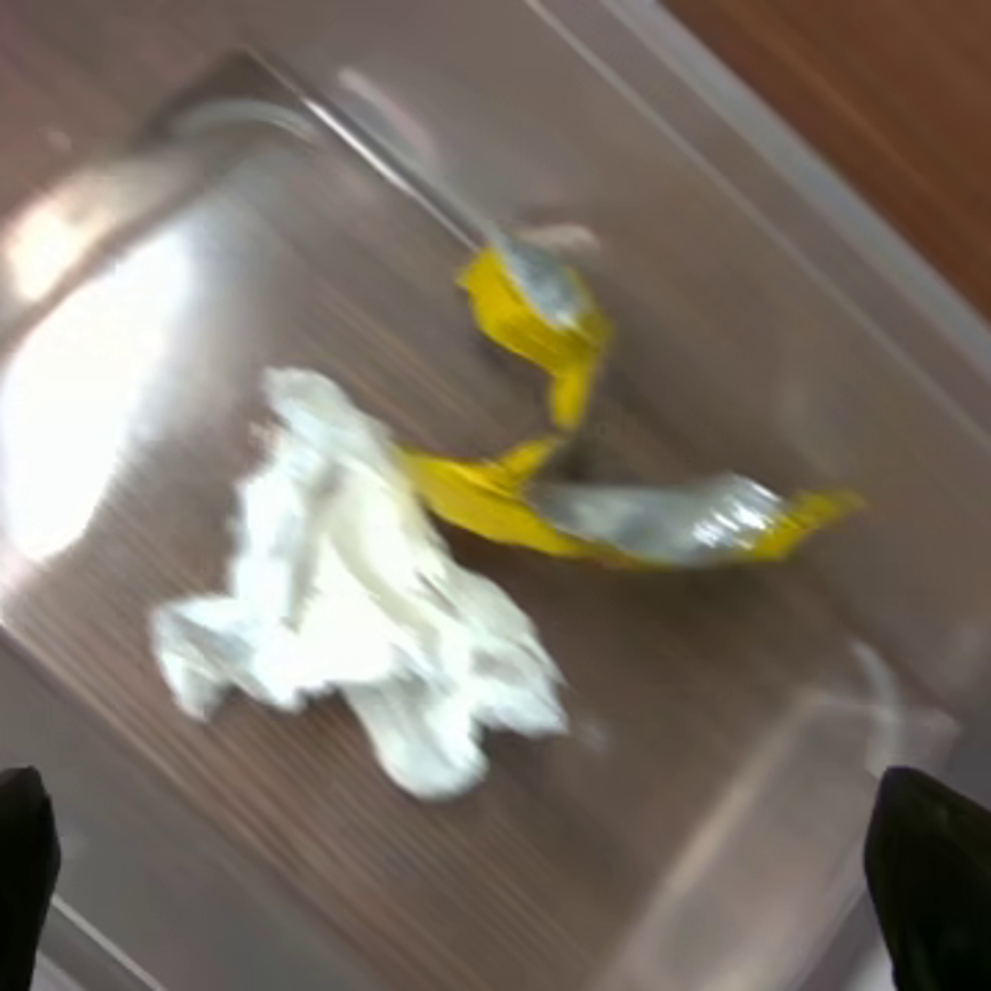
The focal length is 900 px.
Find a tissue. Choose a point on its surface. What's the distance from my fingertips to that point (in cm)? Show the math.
Where the fingertips would meet: at (460, 814), depth ~ 9.5 cm
Tissue: at (353, 615), depth ~ 19.5 cm
Forward = object depth - fingertip depth = 19.5 - 9.5 = 10.0 cm
Right of the fingertips ~ -2.4 cm
Down from the fingertips ~ -0.8 cm
Straight-line distance = sqrt(forward**2 + right**2 + down**2) = sqrt(10.0**2 + (-2.4)**2 + (-0.8)**2) = 10.3 cm
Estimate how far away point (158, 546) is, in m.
0.227
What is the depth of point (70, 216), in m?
0.235
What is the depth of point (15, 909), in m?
0.087
